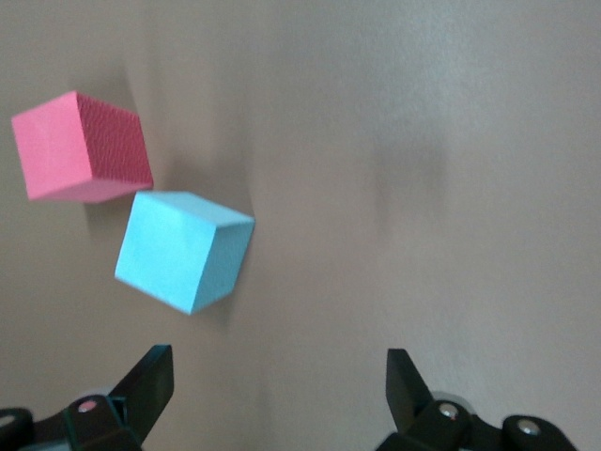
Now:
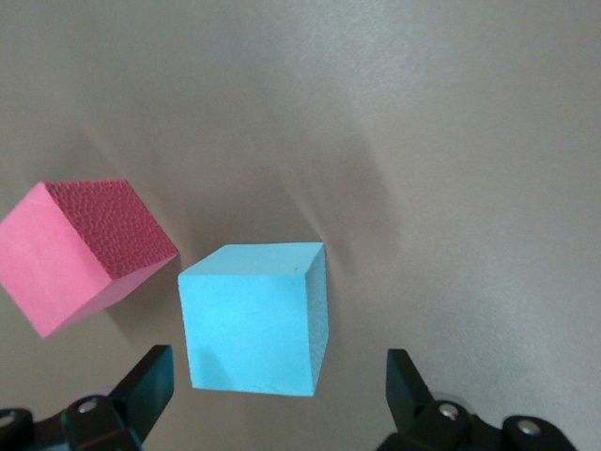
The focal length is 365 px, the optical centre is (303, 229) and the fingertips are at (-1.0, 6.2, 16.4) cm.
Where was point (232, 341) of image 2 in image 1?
[152, 253]
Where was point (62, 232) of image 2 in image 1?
[73, 131]
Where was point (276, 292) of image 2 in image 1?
[194, 230]
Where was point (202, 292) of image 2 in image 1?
[147, 209]
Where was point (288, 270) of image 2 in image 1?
[210, 220]
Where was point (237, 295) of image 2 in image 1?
[168, 221]
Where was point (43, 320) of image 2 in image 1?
[34, 186]
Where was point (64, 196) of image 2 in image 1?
[86, 107]
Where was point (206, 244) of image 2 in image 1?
[174, 186]
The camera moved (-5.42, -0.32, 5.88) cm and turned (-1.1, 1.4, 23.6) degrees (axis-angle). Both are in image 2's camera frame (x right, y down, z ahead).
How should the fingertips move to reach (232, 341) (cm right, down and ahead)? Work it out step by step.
In image 1: (152, 253)
Lens distortion: small
Without the rotation = (152, 253) rotated by (1.1, -1.4, -23.6) degrees = (163, 307)
Parallax in x = 163 − 232 = -69 px
Pixels from centre = 163 − 303 = -140 px
Depth = (focal length × move right − pixels from centre × move ahead) / parallax = (365 × (-5.42) − (-140) × 5.88) / (-69) = (-1978.3 − (-823.2)) / (-69) = -1155.1 / (-69) = 16.7 cm
Right of the camera = (x − centre x) × depth / focal length = (232 − 303) × 16.7 / 365 = -3.2 cm
Down from the camera = (y − centre y) × depth / focal length = (341 − 229) × 16.7 / 365 = 5.1 cm
Offset = (right, down, depth) − fingertips = (-3.2, 5.1, 16.7) − (-1.0, 6.2, 16.4) = (-2.2, -1.1, 0.3) cm
If I closed now, would that point be between the fingertips? maybe
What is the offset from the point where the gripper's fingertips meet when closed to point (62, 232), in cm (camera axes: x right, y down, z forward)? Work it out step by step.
In image 1: (73, 131)
Lens distortion: small
Without the rotation = (73, 131) rotated by (1.1, -1.4, -23.6) degrees = (38, 226)
Parallax in x = 38 − 62 = -24 px
Pixels from centre = 38 − 303 = -265 px
Depth = (focal length × move right − pixels from centre × move ahead) / parallax = (365 × (-5.42) − (-265) × 5.88) / (-24) = (-1978.3 − (-1558.2)) / (-24) = -420.1 / (-24) = 17.5 cm
Right of the camera ≈ -11.7 cm
Down from the camera ≈ 0.1 cm
Offset = (right, down, depth) − fingertips = (-11.7, 0.1, 17.5) − (-1.0, 6.2, 16.4) = (-10.7, -6.1, 1.1) cm
If I closed now, would that point be between the fingertips? no
